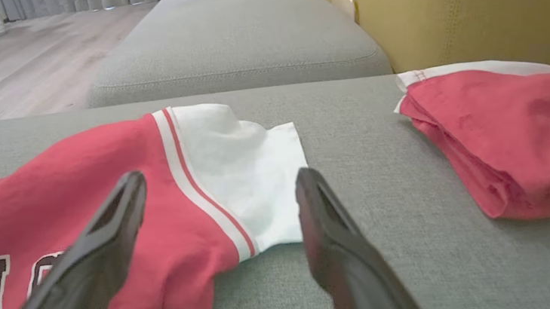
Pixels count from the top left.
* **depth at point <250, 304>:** 19.1 centimetres
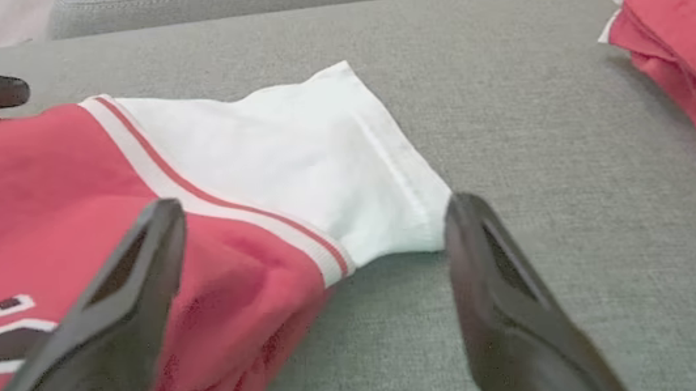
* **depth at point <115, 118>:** 23.0 centimetres
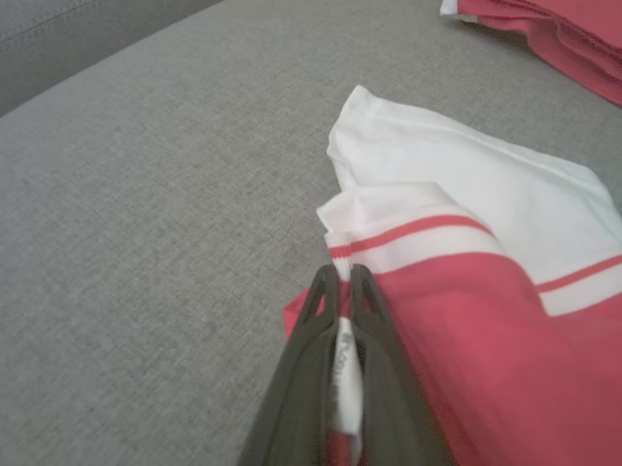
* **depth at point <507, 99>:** 18.8 centimetres
